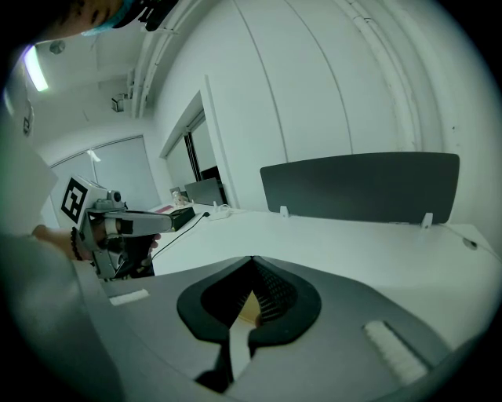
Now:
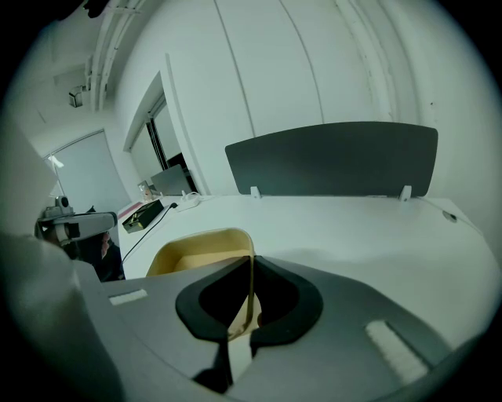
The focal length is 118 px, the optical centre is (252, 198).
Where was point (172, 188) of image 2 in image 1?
[204, 197]
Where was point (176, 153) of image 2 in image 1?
[212, 166]
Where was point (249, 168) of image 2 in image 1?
[280, 189]
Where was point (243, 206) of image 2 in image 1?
[272, 224]
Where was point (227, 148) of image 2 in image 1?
[261, 169]
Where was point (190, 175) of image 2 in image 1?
[222, 187]
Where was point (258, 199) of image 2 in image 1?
[286, 217]
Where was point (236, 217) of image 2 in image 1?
[265, 232]
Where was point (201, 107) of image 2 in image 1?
[238, 128]
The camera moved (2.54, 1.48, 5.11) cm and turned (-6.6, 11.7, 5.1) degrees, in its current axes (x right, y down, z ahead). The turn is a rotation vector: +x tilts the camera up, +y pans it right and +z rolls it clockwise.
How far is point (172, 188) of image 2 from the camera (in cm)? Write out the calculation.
Same point in image 1: (204, 197)
Lens distortion: too large to triangulate
Estimated depth ≈ 90.7 cm
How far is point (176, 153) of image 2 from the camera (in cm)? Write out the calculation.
Same point in image 1: (212, 166)
Lens distortion: too large to triangulate
Estimated depth ≈ 107.6 cm
